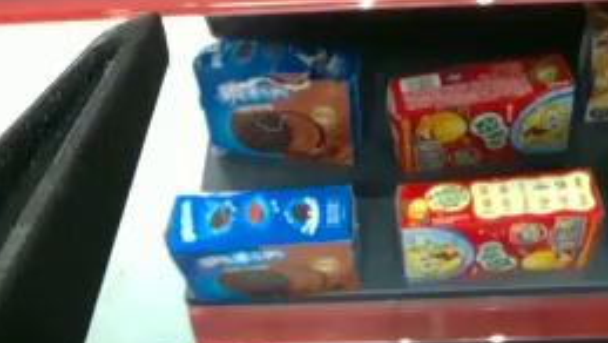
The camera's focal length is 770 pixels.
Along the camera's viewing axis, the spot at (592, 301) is 58.1 cm out.
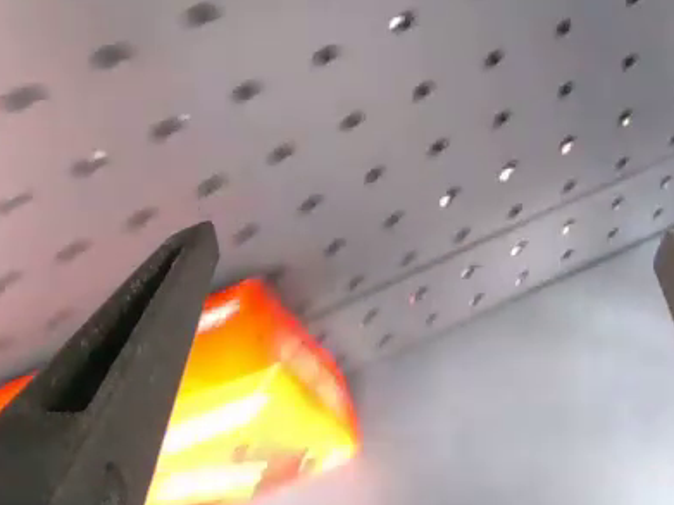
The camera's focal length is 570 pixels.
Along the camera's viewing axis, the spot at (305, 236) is 20.7 cm out.
